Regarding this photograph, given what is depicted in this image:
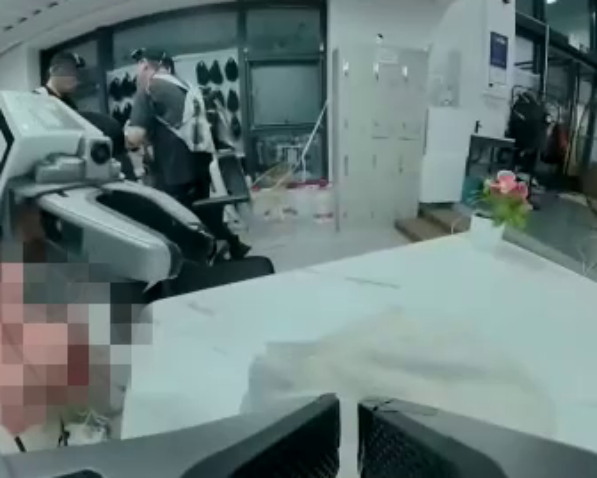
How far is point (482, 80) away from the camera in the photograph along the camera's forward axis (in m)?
2.60

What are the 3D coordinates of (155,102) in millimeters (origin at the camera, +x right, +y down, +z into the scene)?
(-828, -778, 1423)

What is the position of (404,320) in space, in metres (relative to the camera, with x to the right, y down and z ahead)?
(0.126, 0.099, 0.297)

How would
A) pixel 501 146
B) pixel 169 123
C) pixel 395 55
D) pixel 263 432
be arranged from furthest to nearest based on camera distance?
pixel 501 146, pixel 395 55, pixel 169 123, pixel 263 432

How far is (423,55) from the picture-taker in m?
2.20

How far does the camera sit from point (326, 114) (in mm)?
2953

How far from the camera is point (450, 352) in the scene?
237 mm

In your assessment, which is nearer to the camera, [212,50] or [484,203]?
[484,203]

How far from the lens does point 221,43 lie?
2.75m

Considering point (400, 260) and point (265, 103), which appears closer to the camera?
point (400, 260)

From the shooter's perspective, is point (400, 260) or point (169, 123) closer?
point (400, 260)

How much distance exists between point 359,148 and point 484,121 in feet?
6.03

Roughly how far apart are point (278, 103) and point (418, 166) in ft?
5.66

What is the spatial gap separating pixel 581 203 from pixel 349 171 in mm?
3639

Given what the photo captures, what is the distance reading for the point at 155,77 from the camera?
4.601ft

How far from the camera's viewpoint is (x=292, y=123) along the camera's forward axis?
3.07 m

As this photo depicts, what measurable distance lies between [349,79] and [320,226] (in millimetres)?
1462

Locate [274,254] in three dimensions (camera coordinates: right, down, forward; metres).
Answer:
(-0.219, 0.143, 2.449)

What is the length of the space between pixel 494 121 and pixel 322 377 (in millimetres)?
3913

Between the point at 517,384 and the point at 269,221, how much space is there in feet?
8.97

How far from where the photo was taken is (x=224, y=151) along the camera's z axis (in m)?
1.70

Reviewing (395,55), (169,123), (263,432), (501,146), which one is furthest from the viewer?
(501,146)

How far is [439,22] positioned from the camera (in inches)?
93.89
